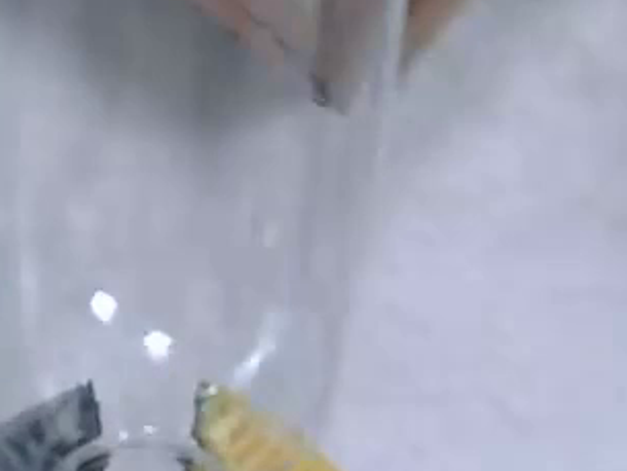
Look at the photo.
So how far away from us is the point at (x=403, y=356) in this picture?
Options: 49.7 cm | 22.2 cm | 74.3 cm | 33.2 cm
=> 22.2 cm
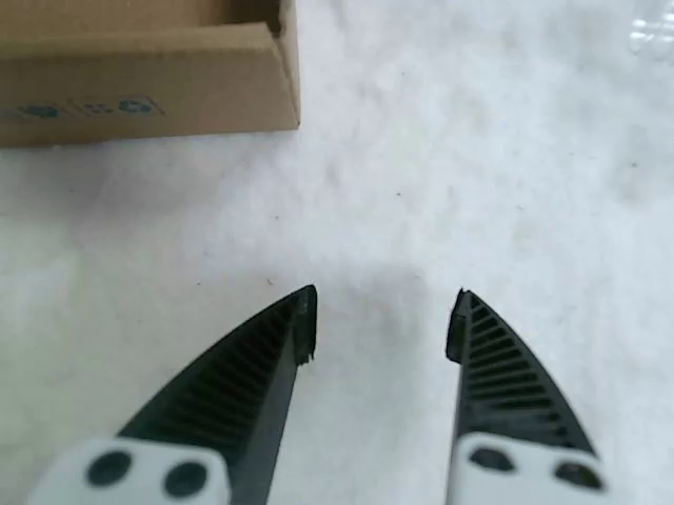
So how far away from us is the white worktop at (x=474, y=158) in this picture?
Options: 17.7 cm | 10.2 cm
=> 17.7 cm
